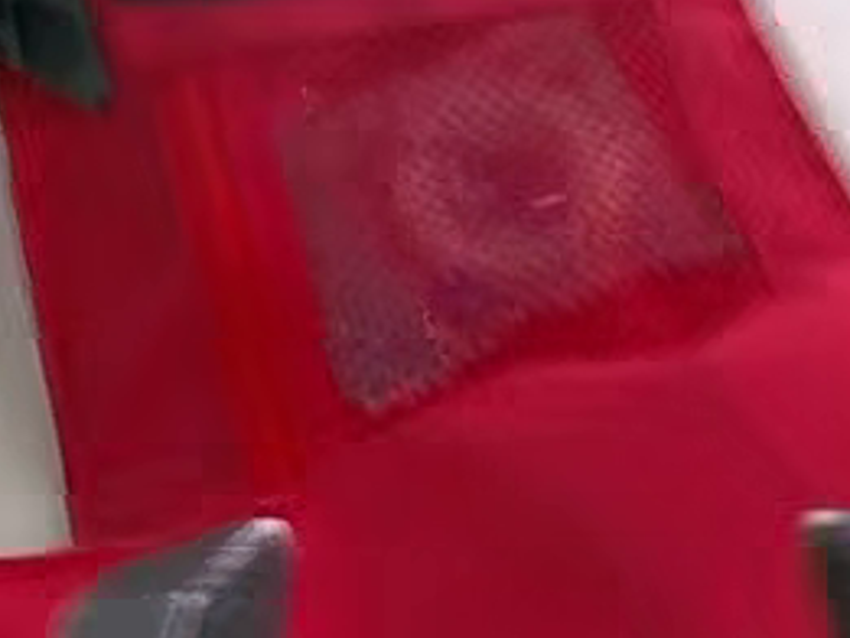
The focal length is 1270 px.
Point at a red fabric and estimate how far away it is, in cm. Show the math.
Pixel: (350, 200)
Edges: (21, 230), (782, 84)
Size in pixels = √((782 - 21)² + (230 - 84)²) = 775 px
Physical size ≈ 18.7 cm
Distance from the camera = focal length × physical size / size in pixels = 1270 × 18.7 / 775 = 30.6 cm
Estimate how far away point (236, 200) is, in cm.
27.8
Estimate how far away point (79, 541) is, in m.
0.236
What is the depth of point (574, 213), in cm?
28.0
